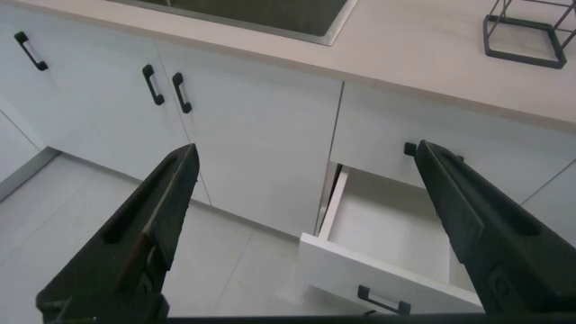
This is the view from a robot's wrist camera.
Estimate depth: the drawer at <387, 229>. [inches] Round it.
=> 29 inches
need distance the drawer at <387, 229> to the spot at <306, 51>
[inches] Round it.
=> 19 inches
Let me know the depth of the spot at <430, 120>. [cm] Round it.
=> 48 centimeters
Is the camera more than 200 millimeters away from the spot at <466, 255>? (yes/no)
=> No
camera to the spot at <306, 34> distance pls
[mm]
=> 528 millimeters
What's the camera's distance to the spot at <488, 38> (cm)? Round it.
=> 51 centimeters
